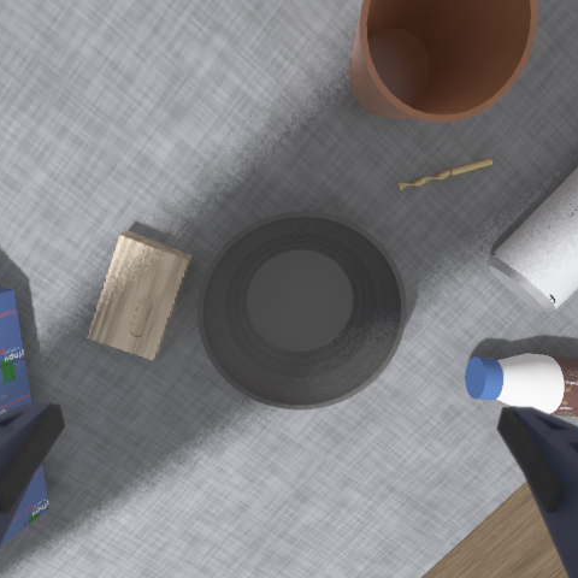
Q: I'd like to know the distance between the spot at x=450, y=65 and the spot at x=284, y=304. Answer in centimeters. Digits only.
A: 18.0
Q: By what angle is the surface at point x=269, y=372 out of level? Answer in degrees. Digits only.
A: 49
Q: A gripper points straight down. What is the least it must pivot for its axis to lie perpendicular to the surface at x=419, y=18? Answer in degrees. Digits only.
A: 83
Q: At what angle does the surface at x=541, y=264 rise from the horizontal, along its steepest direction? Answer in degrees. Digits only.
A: 31
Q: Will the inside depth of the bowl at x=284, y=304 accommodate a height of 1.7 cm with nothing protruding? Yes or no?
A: yes
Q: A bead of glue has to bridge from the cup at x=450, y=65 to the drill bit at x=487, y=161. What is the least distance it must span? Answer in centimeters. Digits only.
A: 4.1
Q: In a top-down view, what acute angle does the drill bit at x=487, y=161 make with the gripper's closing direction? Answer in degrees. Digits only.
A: 16
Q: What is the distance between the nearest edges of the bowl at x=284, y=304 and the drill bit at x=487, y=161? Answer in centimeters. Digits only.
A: 4.6
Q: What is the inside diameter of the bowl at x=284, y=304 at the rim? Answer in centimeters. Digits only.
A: 12.8
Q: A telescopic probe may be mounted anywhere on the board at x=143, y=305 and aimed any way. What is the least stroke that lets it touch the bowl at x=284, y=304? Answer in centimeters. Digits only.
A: 2.1
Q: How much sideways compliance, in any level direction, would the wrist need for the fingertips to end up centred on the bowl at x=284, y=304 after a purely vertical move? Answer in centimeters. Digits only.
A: 5.6
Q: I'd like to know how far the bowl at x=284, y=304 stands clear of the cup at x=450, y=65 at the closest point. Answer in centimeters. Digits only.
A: 6.3
